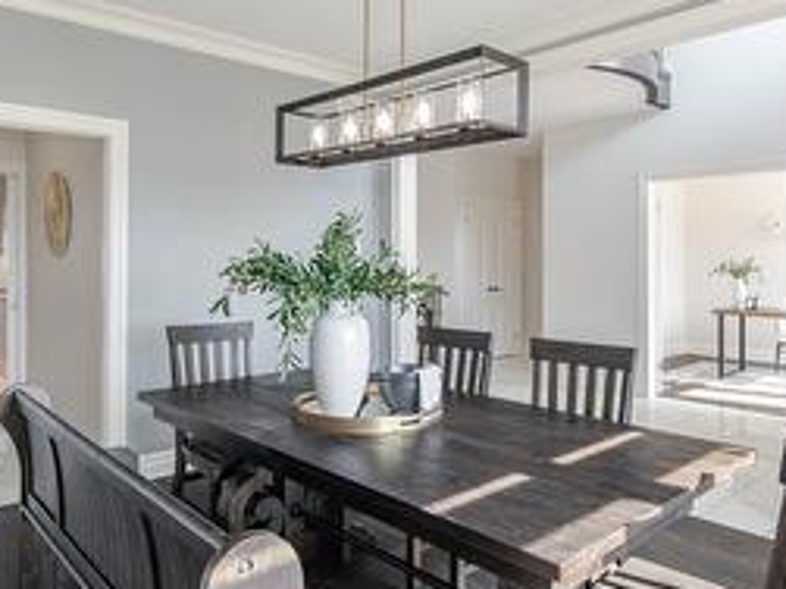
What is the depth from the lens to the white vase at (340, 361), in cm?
231.8
